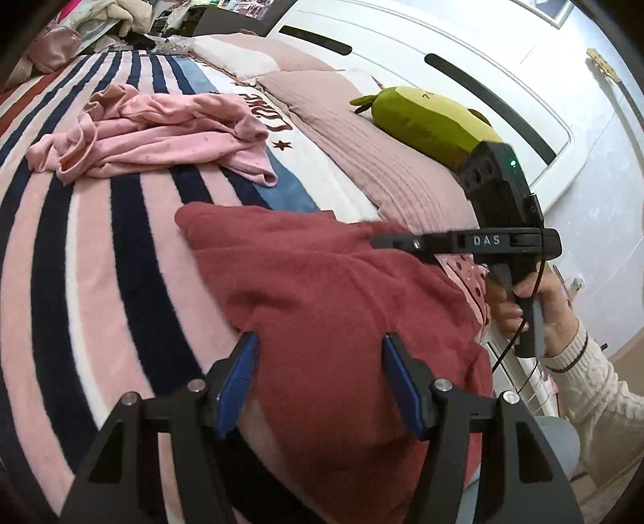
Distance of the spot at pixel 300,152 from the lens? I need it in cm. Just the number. 36.8
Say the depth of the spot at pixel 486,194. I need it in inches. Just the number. 7.0
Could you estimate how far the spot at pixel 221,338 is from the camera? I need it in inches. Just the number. 5.4
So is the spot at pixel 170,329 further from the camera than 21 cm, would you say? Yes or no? No.
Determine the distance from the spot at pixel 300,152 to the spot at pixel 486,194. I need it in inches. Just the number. 11.5
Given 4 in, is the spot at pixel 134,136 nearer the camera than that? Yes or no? No.
